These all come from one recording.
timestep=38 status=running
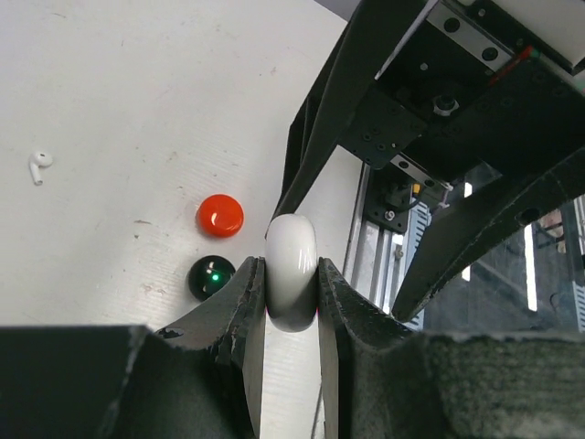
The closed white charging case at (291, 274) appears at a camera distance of 13.0 cm.
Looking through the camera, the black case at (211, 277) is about 35.1 cm away.
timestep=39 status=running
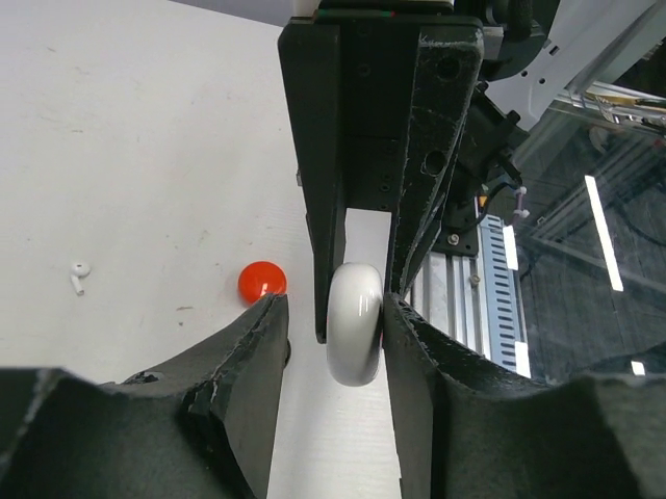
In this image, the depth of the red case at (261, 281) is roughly 41.2 cm.
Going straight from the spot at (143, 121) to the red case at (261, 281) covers 27.1 cm.
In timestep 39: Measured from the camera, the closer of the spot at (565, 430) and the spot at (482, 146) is the spot at (565, 430).
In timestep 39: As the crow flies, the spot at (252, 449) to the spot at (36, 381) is 6.4 cm.
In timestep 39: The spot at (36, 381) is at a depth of 3.4 cm.
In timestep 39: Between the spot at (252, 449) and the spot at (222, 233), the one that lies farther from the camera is the spot at (222, 233).
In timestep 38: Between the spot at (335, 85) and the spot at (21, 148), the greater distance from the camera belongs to the spot at (21, 148).
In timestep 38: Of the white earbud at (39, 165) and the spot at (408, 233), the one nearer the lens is the white earbud at (39, 165).
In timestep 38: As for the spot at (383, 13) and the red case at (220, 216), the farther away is the red case at (220, 216).
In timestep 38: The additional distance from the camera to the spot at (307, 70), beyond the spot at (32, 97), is 18.1 cm.
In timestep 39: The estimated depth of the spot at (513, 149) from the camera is 43.0 cm.
